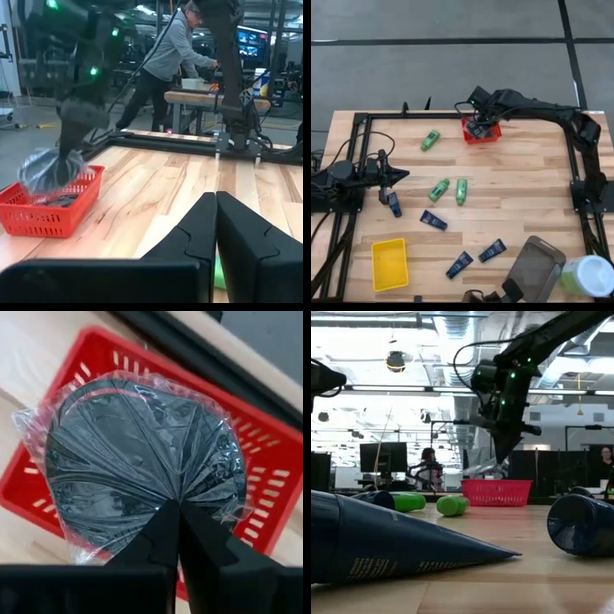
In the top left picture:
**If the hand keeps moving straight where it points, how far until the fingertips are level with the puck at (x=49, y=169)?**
Looks like 0.258 m.

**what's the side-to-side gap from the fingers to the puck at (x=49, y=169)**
I'd say 0.216 m left.

